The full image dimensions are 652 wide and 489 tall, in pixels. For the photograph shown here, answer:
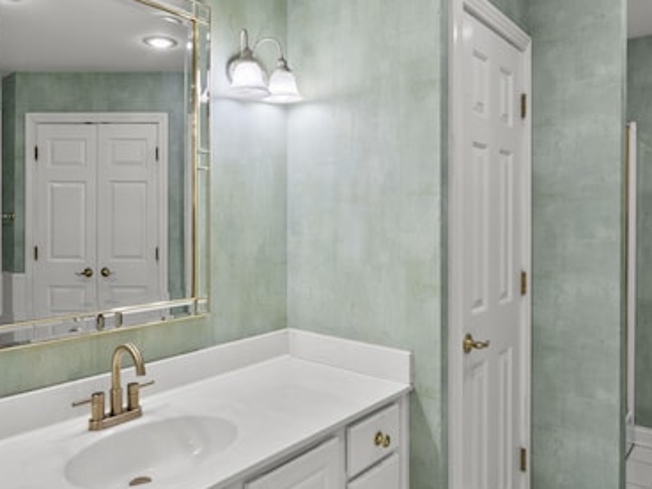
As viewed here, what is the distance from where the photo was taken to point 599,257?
2.16 metres

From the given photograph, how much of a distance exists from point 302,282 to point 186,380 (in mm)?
592

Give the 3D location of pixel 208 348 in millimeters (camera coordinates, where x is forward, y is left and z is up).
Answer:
(1786, 416, -359)

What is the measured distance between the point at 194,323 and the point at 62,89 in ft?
2.78

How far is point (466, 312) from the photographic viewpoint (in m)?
1.84

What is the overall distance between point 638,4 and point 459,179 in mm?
1873

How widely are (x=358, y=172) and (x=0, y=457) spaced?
1.34m

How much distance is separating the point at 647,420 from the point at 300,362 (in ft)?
8.31

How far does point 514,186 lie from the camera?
7.36ft

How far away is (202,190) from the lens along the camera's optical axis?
176 cm

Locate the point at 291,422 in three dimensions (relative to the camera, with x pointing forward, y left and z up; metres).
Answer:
(1.40, 0.10, -0.48)

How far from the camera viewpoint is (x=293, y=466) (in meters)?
1.29

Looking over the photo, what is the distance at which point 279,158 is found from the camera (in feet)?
6.69

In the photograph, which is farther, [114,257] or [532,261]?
[532,261]

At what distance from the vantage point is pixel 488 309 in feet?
6.58

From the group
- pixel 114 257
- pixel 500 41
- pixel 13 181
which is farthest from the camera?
pixel 500 41

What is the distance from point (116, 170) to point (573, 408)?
2050 millimetres

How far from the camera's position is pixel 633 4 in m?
2.75

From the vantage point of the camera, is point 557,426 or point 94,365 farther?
point 557,426

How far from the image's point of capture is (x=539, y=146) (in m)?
2.29

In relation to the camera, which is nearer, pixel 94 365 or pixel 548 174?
pixel 94 365

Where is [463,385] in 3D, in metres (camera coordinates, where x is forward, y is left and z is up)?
(1.84, -0.48, -0.49)

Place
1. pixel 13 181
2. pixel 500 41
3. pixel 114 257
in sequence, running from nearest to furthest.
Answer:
pixel 13 181 < pixel 114 257 < pixel 500 41
